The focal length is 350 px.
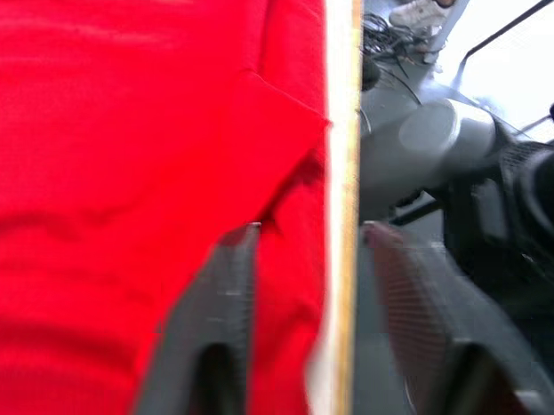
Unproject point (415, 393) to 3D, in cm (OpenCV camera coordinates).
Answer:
(2.7, 3.6, 6.8)

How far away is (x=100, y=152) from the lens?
0.15 meters

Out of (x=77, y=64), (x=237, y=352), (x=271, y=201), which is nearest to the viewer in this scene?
(x=237, y=352)

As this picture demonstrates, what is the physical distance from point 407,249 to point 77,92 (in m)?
0.16

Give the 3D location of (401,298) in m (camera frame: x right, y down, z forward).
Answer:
(0.026, 0.019, 0.074)

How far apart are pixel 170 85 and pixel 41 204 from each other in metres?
0.08

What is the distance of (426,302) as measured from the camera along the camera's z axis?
66 millimetres

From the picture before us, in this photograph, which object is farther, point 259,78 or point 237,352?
point 259,78

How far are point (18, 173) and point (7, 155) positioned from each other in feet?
0.04

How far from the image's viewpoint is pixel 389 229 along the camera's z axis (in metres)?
0.09

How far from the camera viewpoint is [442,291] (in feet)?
0.21

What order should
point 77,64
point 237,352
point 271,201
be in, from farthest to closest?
point 77,64 → point 271,201 → point 237,352

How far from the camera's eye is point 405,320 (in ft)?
0.23

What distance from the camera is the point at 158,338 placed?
0.206ft

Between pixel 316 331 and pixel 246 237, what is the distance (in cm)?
5.1

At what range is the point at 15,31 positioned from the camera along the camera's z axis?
0.18 m

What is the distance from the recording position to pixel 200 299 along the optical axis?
0.220ft

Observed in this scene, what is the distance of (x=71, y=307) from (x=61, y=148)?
0.228 feet

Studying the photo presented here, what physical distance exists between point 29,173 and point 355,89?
169mm

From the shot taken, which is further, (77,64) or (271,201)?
(77,64)

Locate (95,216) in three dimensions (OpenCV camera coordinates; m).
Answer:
(-0.070, 0.003, 0.134)

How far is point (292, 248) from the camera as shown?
12.1 cm

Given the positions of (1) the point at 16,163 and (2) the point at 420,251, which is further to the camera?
(1) the point at 16,163
